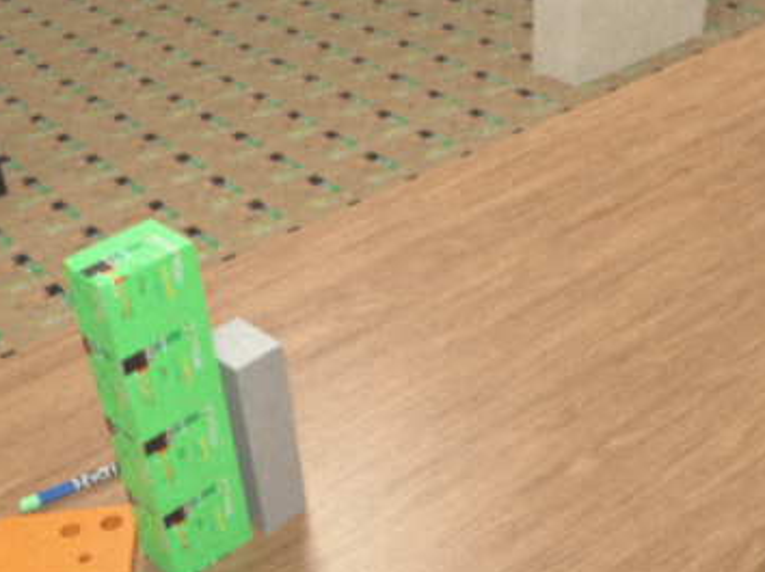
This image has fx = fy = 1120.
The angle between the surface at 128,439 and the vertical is 0 deg.
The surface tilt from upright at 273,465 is 0 deg.
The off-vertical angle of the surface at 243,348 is 90 deg.
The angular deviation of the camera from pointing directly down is 57 deg.
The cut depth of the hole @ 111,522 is 1 centimetre.
